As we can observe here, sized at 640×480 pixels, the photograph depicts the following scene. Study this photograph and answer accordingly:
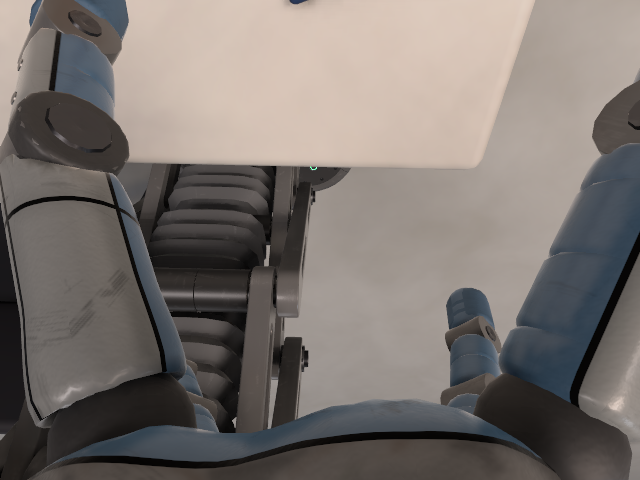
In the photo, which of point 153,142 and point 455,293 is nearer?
point 455,293

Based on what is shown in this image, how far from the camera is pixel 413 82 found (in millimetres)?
324

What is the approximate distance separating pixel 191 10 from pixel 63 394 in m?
0.314

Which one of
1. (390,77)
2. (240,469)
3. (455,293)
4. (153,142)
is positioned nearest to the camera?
(240,469)

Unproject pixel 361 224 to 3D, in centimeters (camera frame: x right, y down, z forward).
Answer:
(14.4, -5.4, 140.9)

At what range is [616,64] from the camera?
40.41 inches

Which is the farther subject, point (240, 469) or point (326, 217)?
point (326, 217)

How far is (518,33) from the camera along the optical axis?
0.982 ft

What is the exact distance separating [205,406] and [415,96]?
0.291 metres

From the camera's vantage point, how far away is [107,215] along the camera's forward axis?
54 millimetres

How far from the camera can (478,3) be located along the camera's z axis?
28.5 cm

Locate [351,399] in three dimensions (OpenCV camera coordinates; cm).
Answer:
(17.9, 90.9, 231.9)

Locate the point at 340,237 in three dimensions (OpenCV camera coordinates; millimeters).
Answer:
(73, -9, 1453)

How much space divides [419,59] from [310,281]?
4.425ft

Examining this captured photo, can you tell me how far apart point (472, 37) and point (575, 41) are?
92.1 centimetres

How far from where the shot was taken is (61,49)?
6.7cm

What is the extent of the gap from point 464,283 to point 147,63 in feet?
4.946

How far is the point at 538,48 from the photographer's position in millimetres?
1003

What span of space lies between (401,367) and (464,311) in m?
2.050

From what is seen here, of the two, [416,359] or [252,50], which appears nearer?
[252,50]

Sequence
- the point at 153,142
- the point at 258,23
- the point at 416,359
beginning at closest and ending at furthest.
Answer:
1. the point at 258,23
2. the point at 153,142
3. the point at 416,359

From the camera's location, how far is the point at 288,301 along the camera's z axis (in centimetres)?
39.5

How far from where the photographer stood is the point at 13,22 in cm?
29.9
